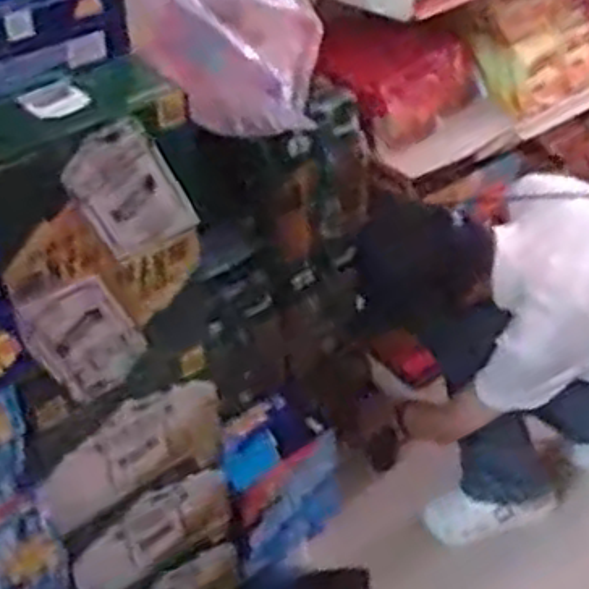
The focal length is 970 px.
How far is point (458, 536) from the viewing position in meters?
1.928

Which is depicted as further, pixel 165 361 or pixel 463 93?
pixel 463 93

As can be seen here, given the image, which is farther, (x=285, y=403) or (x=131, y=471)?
(x=285, y=403)

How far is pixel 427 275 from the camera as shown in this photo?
177.0 cm

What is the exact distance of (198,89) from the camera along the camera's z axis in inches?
56.08

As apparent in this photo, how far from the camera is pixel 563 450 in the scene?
1915 millimetres

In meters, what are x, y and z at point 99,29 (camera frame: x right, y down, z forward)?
(-0.224, -0.309, 1.164)

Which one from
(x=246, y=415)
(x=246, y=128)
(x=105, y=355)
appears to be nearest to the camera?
(x=105, y=355)

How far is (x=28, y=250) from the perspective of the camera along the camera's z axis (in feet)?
3.723

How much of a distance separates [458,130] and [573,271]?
18.51 inches

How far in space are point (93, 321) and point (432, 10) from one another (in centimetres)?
75.4

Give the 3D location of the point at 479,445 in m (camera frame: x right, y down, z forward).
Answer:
(0.372, 0.304, 1.935)

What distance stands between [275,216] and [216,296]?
0.181m

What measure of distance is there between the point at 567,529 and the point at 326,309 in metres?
0.656

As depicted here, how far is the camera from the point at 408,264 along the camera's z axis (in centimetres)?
176.2

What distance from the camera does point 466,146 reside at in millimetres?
1842

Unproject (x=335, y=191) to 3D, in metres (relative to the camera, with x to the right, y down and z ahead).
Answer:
(0.072, -0.176, 1.667)

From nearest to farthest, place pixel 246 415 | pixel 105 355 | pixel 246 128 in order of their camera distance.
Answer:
pixel 105 355, pixel 246 128, pixel 246 415

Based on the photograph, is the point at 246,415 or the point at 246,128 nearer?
the point at 246,128

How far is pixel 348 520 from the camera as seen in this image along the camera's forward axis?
1.959 metres

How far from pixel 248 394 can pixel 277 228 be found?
336 mm

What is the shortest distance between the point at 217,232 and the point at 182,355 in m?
0.295

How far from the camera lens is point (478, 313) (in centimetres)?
181.5
